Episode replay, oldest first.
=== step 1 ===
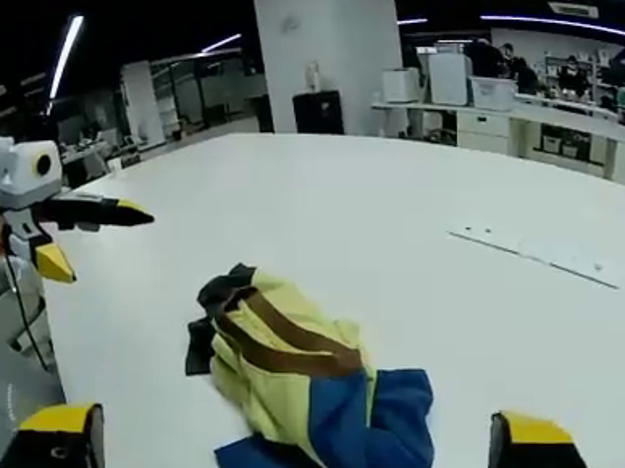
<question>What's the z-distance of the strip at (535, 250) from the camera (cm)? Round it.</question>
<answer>44 cm from the camera.</answer>
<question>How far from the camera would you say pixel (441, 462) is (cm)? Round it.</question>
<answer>20 cm or so.</answer>
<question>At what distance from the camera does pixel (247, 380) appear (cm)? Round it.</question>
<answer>Its depth is about 26 cm.</answer>
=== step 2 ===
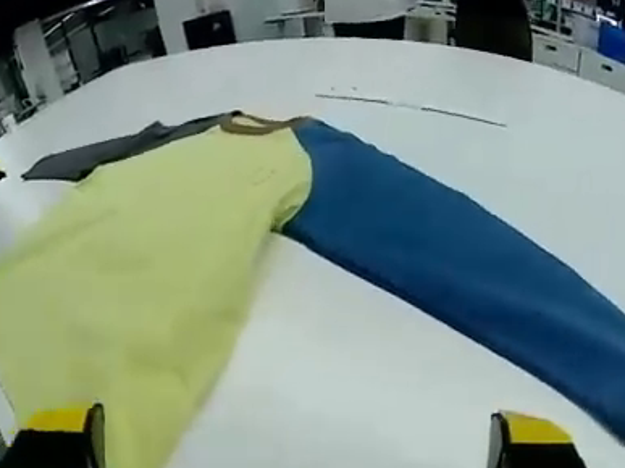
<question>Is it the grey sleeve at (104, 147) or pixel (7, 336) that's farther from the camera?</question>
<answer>Farther: the grey sleeve at (104, 147)</answer>
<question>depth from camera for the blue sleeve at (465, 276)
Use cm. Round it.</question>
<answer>The blue sleeve at (465, 276) sits about 21 cm away.</answer>
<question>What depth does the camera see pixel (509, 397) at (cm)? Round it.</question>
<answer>Depth: 14 cm.</answer>
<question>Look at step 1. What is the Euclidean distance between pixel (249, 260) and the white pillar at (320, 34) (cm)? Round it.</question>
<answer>They're about 275 cm apart.</answer>
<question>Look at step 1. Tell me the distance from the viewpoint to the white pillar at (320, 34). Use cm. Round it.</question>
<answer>That's 260 cm.</answer>
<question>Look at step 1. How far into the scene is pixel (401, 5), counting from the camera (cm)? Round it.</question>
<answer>Estimated at 489 cm.</answer>
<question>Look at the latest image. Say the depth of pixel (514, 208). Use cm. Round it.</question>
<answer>The camera is 26 cm from pixel (514, 208).</answer>
